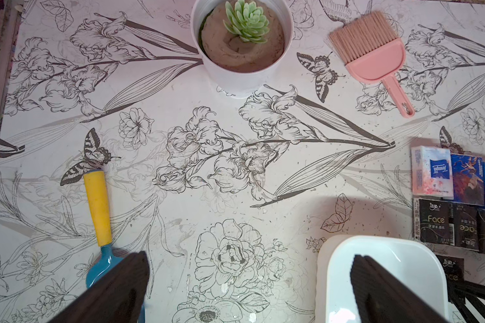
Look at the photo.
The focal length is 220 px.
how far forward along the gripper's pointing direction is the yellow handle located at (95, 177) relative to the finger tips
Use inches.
Estimated 7.9 in.
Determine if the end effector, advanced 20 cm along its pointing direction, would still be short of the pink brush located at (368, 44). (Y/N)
Y.
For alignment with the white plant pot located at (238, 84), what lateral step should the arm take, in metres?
0.020 m to the left to line up with the white plant pot located at (238, 84).
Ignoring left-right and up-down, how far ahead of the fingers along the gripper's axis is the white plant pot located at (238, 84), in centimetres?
It's 23.9 cm.
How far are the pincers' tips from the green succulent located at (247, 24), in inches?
Around 9.9 in to the green succulent located at (247, 24).
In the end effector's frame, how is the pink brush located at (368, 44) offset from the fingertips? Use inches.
In gripper coordinates, the offset from the fingertips to the pink brush located at (368, 44) is 8.4 in to the right, 2.3 in up and 14.8 in forward.
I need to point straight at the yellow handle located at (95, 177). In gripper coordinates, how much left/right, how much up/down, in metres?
The sideways and vertical offset from the gripper's axis to the yellow handle located at (95, 177) is 0.229 m to the left and 0.097 m down.
